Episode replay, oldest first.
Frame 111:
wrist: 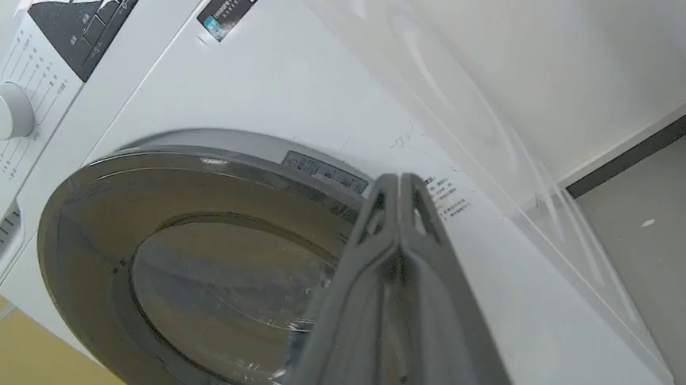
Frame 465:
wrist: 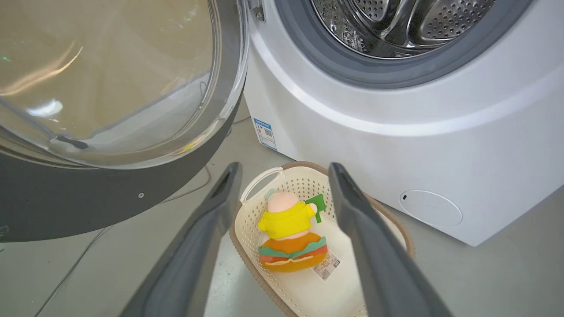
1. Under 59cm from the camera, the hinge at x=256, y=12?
yes
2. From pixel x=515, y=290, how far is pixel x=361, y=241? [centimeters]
About 58.3cm, straight-line.
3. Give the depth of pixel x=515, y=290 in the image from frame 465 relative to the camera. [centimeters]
Its depth is about 39.1cm.
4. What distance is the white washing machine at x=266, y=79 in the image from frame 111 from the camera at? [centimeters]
It's roughly 32.3cm from the lens.
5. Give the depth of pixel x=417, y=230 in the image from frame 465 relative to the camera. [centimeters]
Its depth is about 49.8cm.
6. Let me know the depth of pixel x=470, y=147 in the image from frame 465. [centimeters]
I'd say 30.5cm.
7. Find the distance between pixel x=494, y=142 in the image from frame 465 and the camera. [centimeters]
28.0cm from the camera.
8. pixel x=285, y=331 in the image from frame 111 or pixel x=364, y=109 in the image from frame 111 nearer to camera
Pixel x=364, y=109 in the image from frame 111, I think.
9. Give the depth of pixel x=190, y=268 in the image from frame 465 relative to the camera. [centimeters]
The camera is 6.1cm from pixel x=190, y=268 in the image from frame 465.
